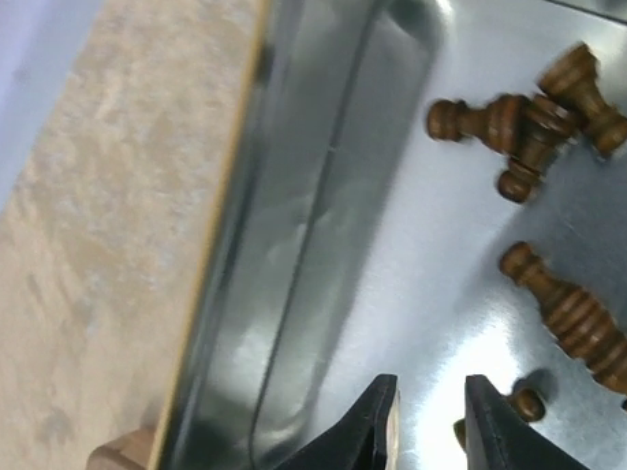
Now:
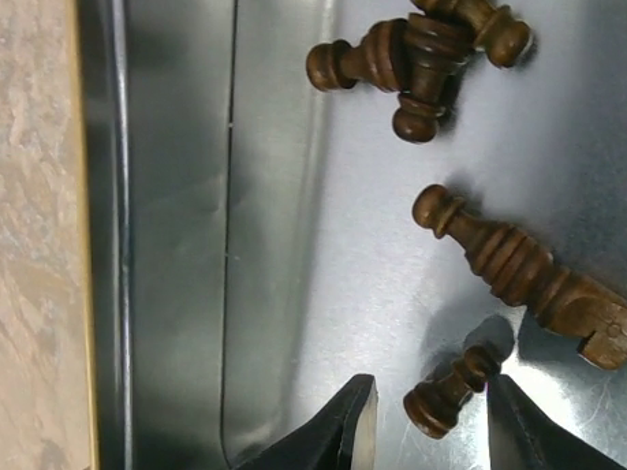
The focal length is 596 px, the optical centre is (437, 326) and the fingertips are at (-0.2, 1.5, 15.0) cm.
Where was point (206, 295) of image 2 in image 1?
[275, 298]
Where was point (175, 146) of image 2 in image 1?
[289, 162]
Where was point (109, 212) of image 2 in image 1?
[230, 212]
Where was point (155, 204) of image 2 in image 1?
[265, 211]
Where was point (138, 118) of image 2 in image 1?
[273, 133]
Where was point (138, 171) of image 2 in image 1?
[261, 180]
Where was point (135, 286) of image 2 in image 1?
[231, 281]
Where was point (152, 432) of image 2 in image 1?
[200, 424]
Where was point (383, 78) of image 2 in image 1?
[499, 142]
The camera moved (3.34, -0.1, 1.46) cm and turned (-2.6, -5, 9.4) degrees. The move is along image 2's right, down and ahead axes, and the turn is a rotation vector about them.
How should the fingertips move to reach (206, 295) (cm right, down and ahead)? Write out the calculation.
In image 1: (275, 298)
Lens distortion: small
Without the rotation = (275, 298) rotated by (2.6, 5, -9.4) degrees = (325, 294)
Disparity in x = 325 - 206 = 119 px
Pixels from centre = 325 - 437 = -112 px
Depth = (focal length * move right - pixels from centre * move ahead) / disparity = (596 * 3.34 - (-112) * 1.46) / 119 = (1990.64 - (-163.52)) / 119 = 2154.16 / 119 = 18.1 cm
Right of the camera = (x - centre x) * depth / focal length = (206 - 437) * 18.1 / 596 = -7.0 cm
Down from the camera = (y - centre y) * depth / focal length = (295 - 326) * 18.1 / 596 = -0.9 cm
From the fingertips = (right, down, depth) - fingertips = (-7.0, -0.9, 18.1) - (-0.2, 1.5, 15.0) = (-6.8, -2.4, 3.1) cm
Is that point where the fingertips would close? no
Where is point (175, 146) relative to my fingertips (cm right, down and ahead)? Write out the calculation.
In image 1: (289, 162)
Lens distortion: small
Without the rotation = (289, 162) rotated by (2.6, 5, -9.4) degrees = (315, 158)
Disparity in x = 315 - 175 = 140 px
Pixels from centre = 315 - 437 = -122 px
Depth = (focal length * move right - pixels from centre * move ahead) / disparity = (596 * 3.34 - (-122) * 1.46) / 140 = (1990.64 - (-178.12)) / 140 = 2168.76 / 140 = 15.5 cm
Right of the camera = (x - centre x) * depth / focal length = (175 - 437) * 15.5 / 596 = -6.8 cm
Down from the camera = (y - centre y) * depth / focal length = (146 - 326) * 15.5 / 596 = -4.7 cm
From the fingertips = (right, down, depth) - fingertips = (-6.8, -4.7, 15.5) - (-0.2, 1.5, 15.0) = (-6.6, -6.2, 0.5) cm
Is that point where the fingertips would close? no
